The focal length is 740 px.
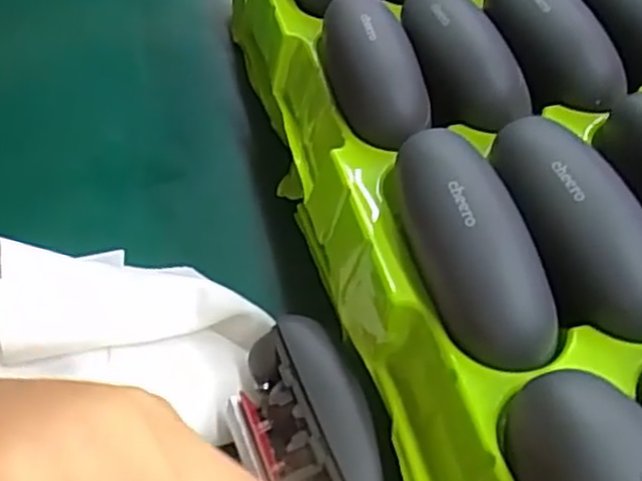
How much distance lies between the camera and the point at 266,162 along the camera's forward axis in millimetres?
292

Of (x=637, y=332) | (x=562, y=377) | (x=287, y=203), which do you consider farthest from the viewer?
(x=287, y=203)

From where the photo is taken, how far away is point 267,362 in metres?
0.214

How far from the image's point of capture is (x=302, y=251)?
0.267 metres

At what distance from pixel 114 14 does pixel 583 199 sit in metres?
0.349

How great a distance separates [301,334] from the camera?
0.709 ft

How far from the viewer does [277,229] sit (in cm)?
27.2

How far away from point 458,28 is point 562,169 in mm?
65

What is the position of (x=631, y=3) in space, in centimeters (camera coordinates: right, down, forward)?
(9.5, -7.3, 23.0)

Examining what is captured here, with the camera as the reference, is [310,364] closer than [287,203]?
Yes

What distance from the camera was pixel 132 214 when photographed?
11.31 inches

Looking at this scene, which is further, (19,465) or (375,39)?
(375,39)

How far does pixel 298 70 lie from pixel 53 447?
0.579 ft

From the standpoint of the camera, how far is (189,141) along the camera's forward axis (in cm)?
30.9

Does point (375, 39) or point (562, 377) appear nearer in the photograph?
point (562, 377)

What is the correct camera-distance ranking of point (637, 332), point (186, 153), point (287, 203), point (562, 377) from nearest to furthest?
point (562, 377)
point (637, 332)
point (287, 203)
point (186, 153)

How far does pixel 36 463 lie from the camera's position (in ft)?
0.343

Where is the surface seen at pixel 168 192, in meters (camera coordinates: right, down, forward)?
(-0.061, -0.019, 0.289)

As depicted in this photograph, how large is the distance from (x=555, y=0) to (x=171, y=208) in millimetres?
154

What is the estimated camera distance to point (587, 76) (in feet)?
0.728

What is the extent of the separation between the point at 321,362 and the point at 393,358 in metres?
0.027

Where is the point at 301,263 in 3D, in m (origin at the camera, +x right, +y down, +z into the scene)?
(-0.007, 0.008, 0.266)
